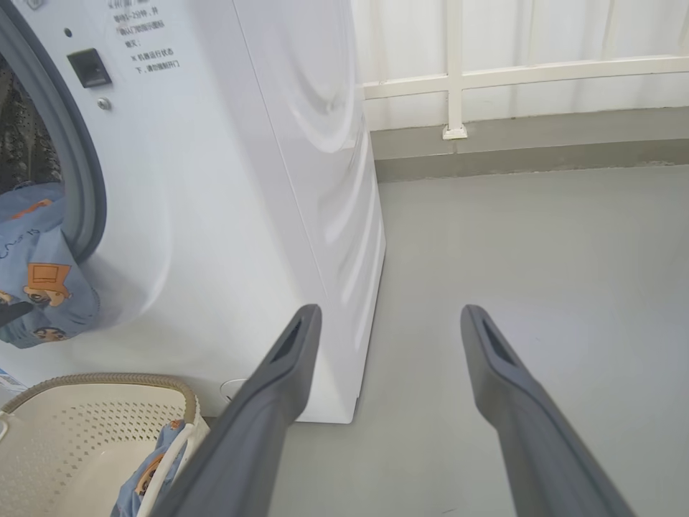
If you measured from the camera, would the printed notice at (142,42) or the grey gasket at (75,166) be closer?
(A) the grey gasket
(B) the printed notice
B
